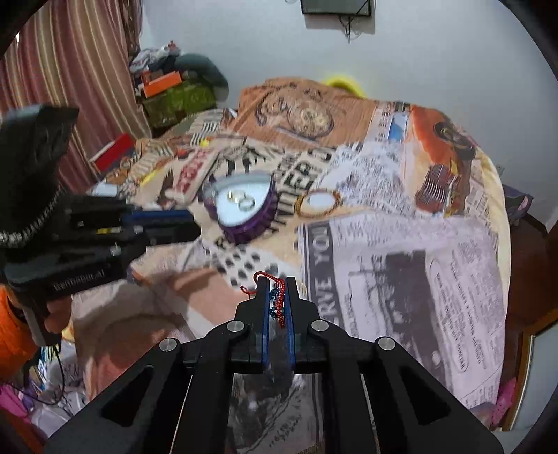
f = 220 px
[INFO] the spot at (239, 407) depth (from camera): 105 millimetres.
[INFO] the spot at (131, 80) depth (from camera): 1151 millimetres.
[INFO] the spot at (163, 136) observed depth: 1032 millimetres.
